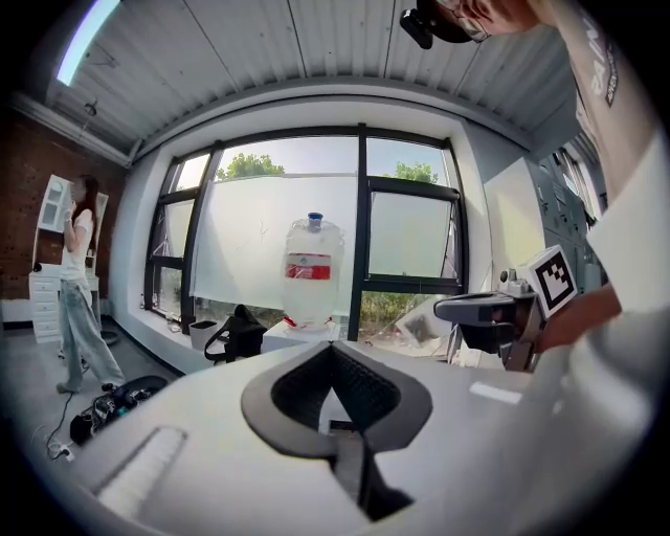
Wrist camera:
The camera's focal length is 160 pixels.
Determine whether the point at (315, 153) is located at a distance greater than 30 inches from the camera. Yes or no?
Yes
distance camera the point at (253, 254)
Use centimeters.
135 centimeters
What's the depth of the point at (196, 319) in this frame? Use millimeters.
1348 millimeters
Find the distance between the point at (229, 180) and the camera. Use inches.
56 inches
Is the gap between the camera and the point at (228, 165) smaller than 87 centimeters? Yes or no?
No
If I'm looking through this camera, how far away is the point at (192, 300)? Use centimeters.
135 centimeters
